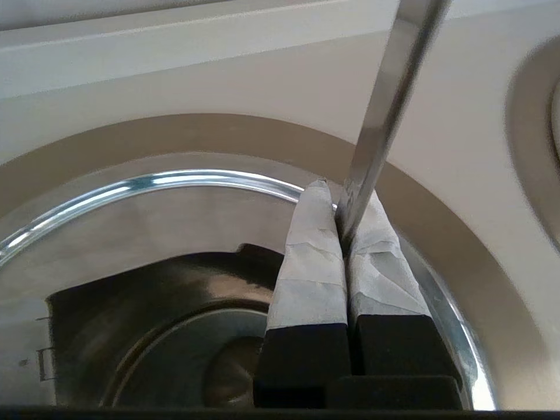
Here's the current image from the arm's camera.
Depth of the surface at (359, 73) from the viewer? I need it in cm. Leave out the unit.
21.8
Distance between the surface at (477, 153) and the surface at (464, 182) please
I need it in cm. Leave out the unit.
2.3
Estimate how far from the lens the surface at (517, 382) is. I need it in cm. Leave out the unit.
13.9
distance from camera to the surface at (248, 67)? I need it in cm. Leave out the unit.
21.3
How far would I have to move to get from the surface at (522, 94) to the surface at (426, 114) in a straight line? I need it in cm. Leave out the unit.
6.6
